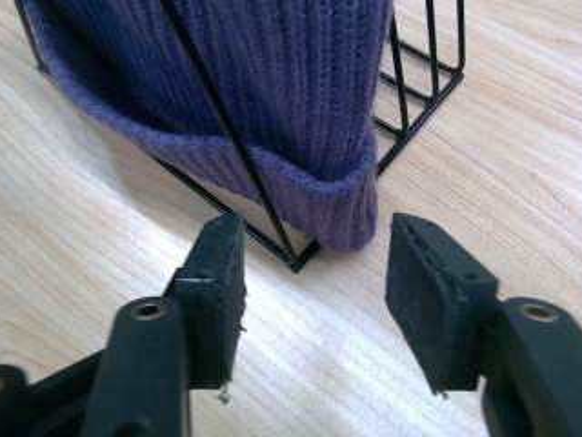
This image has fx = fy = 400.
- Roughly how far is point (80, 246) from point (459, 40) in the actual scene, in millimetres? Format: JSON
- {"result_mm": 226}
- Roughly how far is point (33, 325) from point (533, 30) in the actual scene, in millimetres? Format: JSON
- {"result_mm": 330}
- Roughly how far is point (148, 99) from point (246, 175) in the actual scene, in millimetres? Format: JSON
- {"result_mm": 66}
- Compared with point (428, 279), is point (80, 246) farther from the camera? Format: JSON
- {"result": true}
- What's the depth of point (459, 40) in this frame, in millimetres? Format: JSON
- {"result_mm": 224}
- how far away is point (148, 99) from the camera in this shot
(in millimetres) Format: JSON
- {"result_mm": 171}
